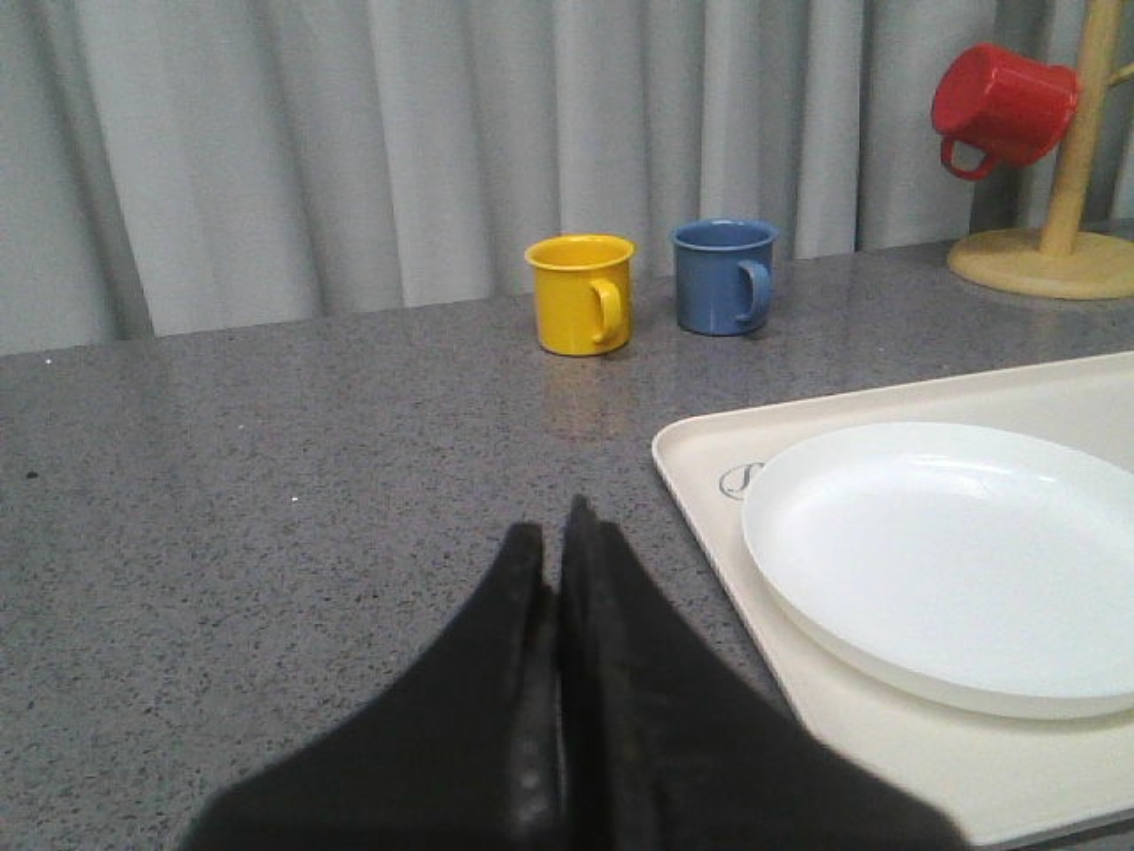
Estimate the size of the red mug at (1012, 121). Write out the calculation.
Physical span ≈ 9.4 cm
Edges: (934, 97), (1061, 137)
Apparent span = √((1061 − 934)² + (137 − 97)²) = 133 px
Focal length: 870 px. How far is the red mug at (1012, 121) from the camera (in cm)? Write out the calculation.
Distance from the camera = focal length × physical span / apparent span = 870 × 9.4 / 133 = 61.5 cm
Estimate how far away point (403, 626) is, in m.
0.366
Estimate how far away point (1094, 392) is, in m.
0.513
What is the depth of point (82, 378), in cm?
63.6
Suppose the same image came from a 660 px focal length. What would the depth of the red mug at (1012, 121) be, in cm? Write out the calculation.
Distance from the camera = focal length × physical span / apparent span = 660 × 9.4 / 133 = 46.6 cm
